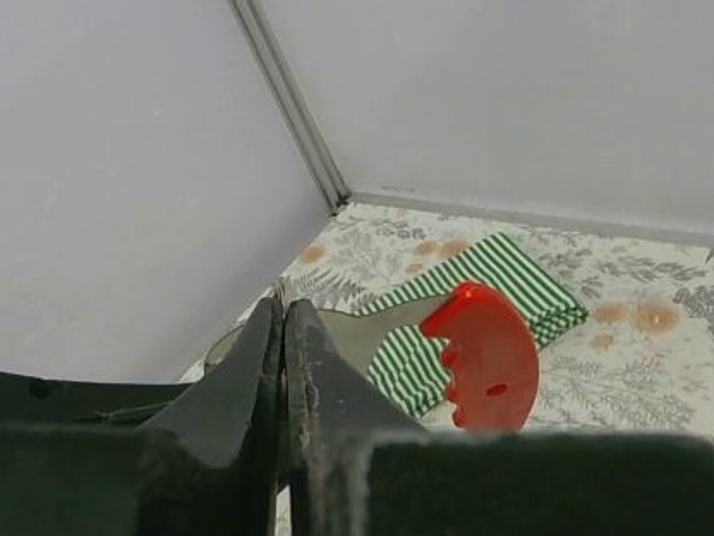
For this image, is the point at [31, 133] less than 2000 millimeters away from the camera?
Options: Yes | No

Yes

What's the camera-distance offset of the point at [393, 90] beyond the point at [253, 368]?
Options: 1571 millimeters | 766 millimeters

766 millimeters

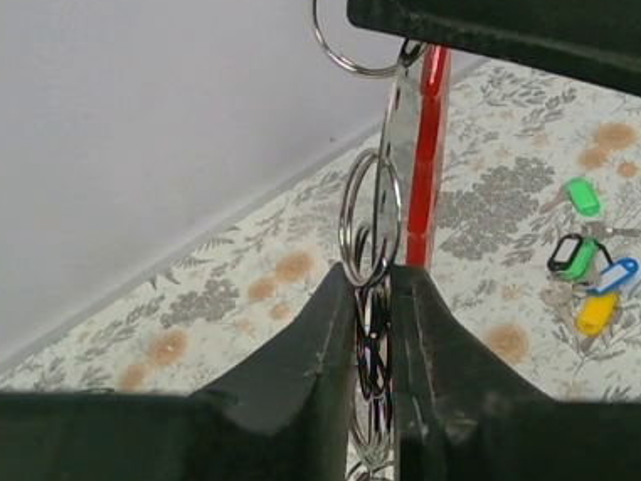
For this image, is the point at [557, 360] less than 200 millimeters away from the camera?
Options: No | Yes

No

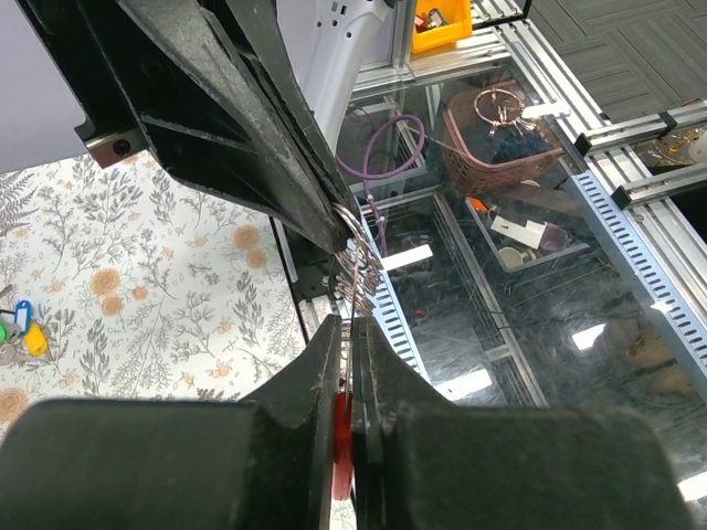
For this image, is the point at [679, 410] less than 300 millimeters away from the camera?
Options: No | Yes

No

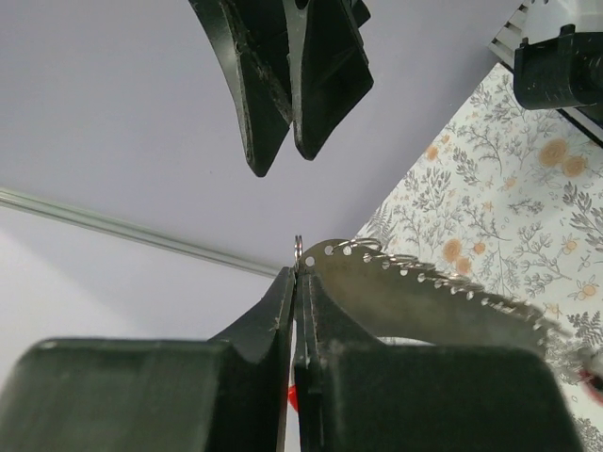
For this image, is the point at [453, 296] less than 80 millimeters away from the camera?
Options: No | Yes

No

